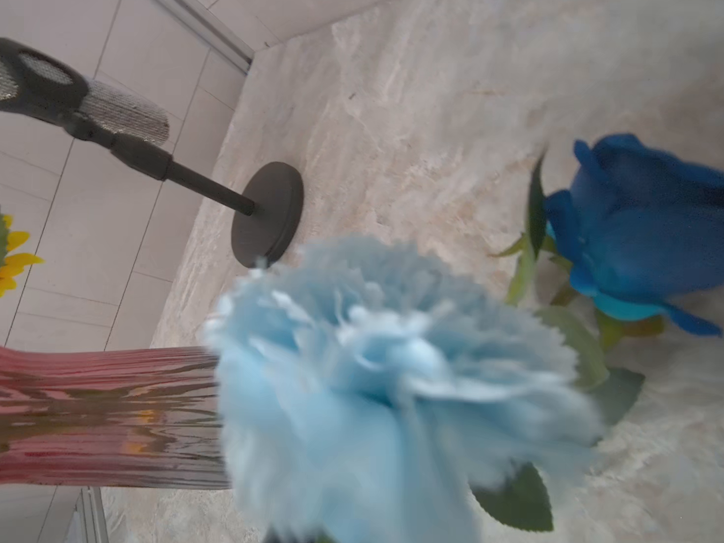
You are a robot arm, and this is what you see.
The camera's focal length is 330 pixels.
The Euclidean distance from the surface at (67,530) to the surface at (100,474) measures 630 millimetres.
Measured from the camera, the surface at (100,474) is 184 millimetres away.
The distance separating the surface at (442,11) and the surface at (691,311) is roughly 263 millimetres.
